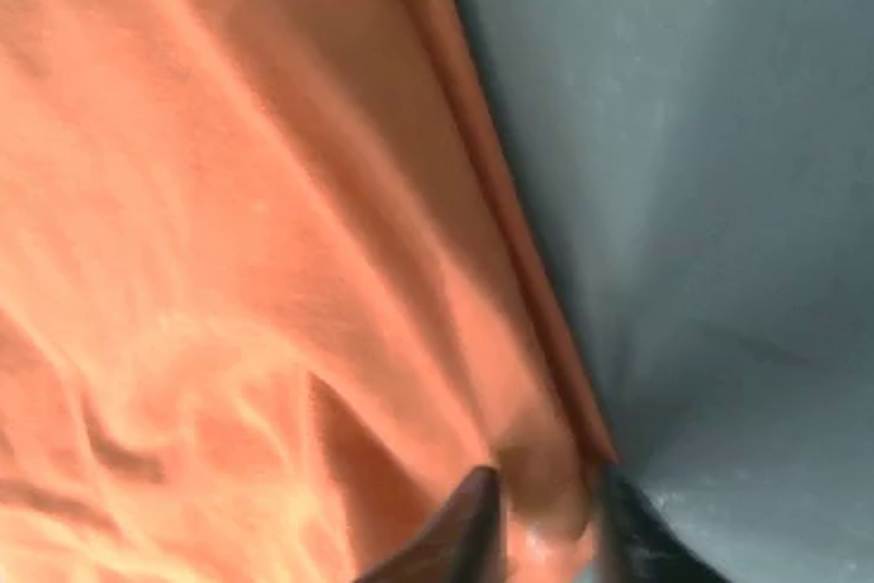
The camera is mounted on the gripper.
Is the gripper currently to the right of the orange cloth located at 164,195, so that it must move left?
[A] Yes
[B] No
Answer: [A] Yes
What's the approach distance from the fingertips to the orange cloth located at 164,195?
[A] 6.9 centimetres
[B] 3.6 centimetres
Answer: [B] 3.6 centimetres
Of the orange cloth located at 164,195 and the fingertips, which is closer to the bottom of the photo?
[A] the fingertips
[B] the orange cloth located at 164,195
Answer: [A] the fingertips
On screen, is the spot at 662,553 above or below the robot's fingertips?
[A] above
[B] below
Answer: [B] below
